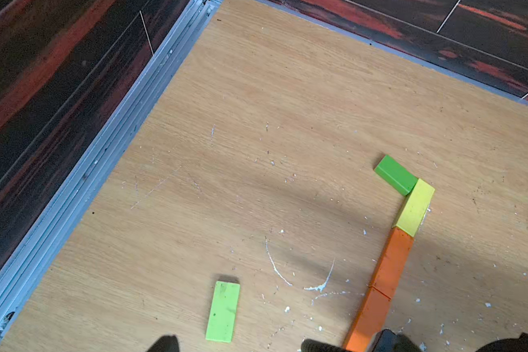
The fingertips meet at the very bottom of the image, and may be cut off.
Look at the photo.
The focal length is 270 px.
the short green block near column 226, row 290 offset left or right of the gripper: 0.060 metres left.
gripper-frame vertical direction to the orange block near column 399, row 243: Down.
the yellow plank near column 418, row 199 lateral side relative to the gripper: Right.
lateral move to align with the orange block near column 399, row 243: 0.170 metres right.
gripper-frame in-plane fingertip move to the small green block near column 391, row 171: 0.175 metres right / 0.070 metres down.
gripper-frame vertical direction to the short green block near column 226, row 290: Down.
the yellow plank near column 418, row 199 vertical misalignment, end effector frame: 0.102 metres down.
